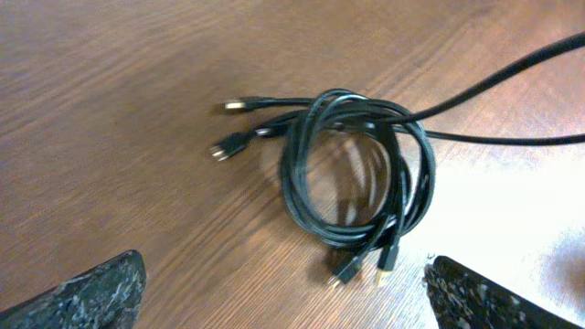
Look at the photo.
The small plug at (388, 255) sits 5.5 in from the gripper's fingertips.
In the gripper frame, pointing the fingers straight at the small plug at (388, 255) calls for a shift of 2.7 in right and 3.1 in down.
